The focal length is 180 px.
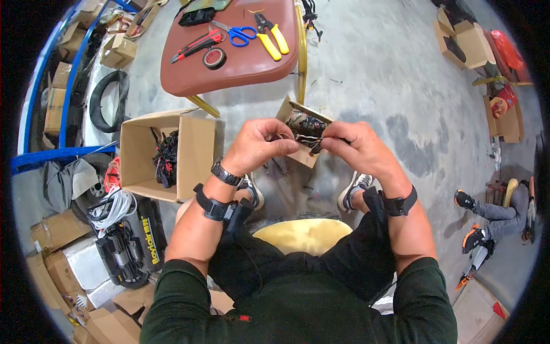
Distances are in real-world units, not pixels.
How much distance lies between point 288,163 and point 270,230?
1.148 ft

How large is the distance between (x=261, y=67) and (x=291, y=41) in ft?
0.30

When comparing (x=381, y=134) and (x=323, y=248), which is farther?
(x=381, y=134)

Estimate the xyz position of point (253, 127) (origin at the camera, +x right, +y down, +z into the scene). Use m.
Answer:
(-0.040, -0.074, 0.265)

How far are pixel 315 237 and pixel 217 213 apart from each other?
13.40 inches

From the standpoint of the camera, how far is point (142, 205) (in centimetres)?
69.5

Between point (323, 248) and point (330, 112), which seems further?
point (330, 112)

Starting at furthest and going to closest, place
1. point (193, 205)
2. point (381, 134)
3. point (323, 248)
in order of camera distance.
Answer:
point (381, 134) → point (323, 248) → point (193, 205)

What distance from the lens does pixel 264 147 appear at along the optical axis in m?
0.26

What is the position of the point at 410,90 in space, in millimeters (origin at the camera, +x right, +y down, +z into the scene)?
(710, -458, 678)

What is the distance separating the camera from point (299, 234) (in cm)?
52.2

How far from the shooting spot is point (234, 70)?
330 mm

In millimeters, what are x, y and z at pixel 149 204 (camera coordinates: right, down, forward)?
(-714, 165, 767)

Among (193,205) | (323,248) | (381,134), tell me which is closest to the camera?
(193,205)

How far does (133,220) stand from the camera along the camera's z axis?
64.1 cm

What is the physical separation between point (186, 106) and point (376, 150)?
3.074ft

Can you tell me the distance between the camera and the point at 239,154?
0.27m

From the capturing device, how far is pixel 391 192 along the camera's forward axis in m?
0.25

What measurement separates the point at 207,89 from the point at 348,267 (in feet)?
1.85

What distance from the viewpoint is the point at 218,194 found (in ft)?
0.92

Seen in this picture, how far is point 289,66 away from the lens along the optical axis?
0.34 metres

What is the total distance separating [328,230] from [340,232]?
0.04 metres
